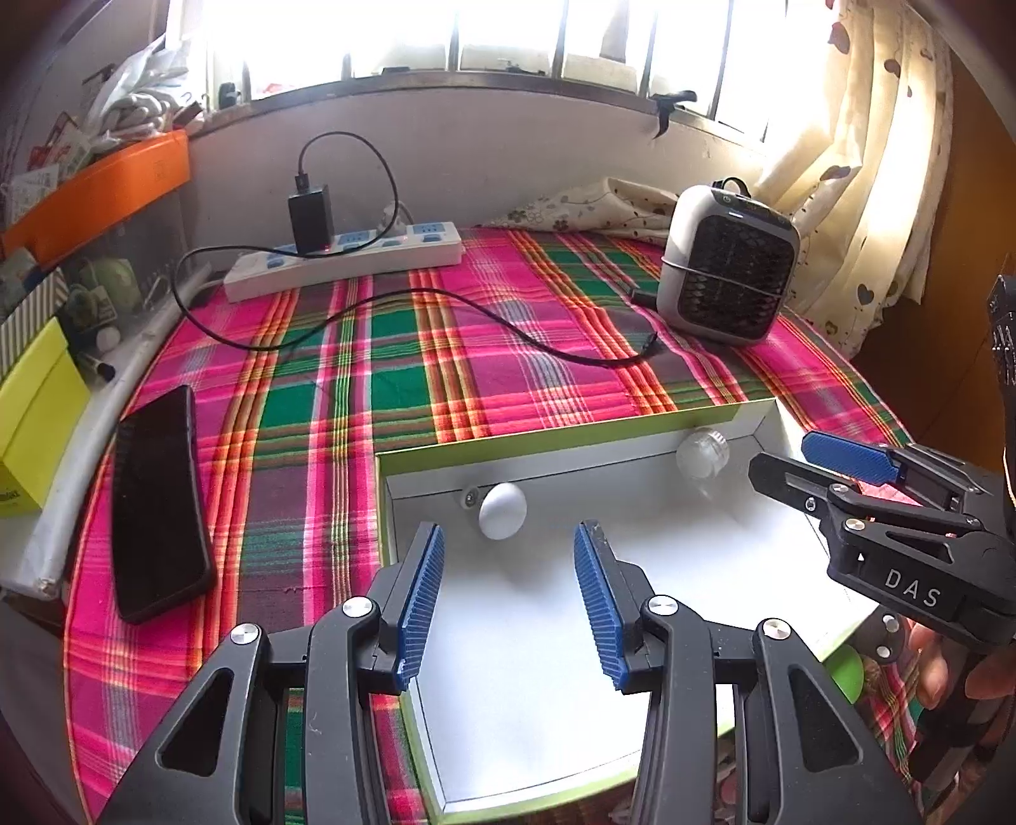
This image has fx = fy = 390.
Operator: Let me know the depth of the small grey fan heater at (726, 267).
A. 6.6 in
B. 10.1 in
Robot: B.
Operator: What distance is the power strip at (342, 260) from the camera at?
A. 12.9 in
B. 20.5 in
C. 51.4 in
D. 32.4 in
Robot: A.
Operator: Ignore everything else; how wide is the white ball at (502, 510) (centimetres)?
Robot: 2.1 cm
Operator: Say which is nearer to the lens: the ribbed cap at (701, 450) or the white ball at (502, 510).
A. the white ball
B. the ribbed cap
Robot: A.
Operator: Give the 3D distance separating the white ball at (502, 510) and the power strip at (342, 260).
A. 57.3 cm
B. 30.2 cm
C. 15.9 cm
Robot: B.
